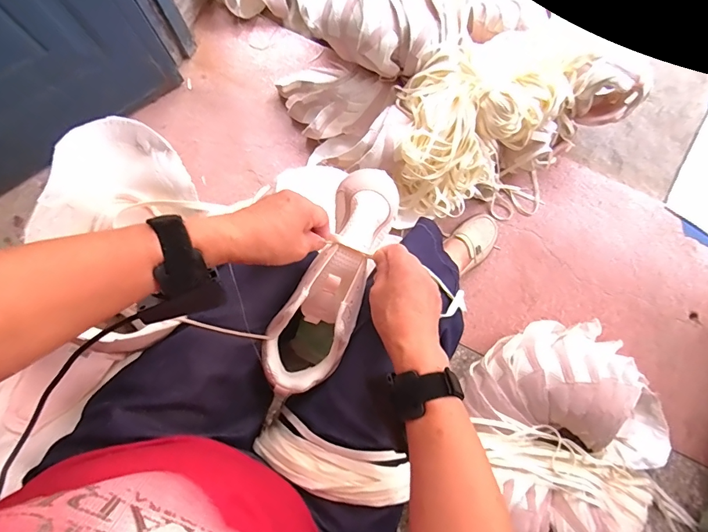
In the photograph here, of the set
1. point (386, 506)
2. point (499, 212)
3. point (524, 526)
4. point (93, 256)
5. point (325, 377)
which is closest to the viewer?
point (93, 256)

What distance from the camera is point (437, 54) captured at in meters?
0.744

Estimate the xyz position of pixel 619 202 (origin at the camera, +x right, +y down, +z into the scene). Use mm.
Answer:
(616, -148, 943)

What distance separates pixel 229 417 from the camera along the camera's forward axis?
0.425 meters

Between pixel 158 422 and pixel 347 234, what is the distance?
257 mm

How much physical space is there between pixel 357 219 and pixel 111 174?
25.9cm

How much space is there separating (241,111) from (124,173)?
58.3 centimetres

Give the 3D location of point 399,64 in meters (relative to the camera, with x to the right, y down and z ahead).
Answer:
(0.087, -0.382, 0.772)

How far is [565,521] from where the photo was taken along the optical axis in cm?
68.0

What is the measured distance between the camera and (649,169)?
97.0 centimetres

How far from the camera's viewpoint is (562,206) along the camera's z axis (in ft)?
3.056

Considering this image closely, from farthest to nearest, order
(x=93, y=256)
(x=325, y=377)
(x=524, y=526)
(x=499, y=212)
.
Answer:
(x=499, y=212) → (x=524, y=526) → (x=325, y=377) → (x=93, y=256)

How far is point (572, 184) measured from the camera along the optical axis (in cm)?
93.8

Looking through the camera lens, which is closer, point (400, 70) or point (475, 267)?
point (400, 70)

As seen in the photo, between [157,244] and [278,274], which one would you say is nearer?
[157,244]

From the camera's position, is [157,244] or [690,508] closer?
[157,244]

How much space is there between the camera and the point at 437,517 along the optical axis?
0.886 feet

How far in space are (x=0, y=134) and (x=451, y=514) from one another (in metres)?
0.994

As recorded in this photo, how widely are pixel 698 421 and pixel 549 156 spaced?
63.6 centimetres

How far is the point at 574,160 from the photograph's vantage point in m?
0.949

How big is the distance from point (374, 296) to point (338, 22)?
0.608 meters

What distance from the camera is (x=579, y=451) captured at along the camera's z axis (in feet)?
2.393

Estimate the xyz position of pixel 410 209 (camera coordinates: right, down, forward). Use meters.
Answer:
(0.120, -0.120, 0.859)
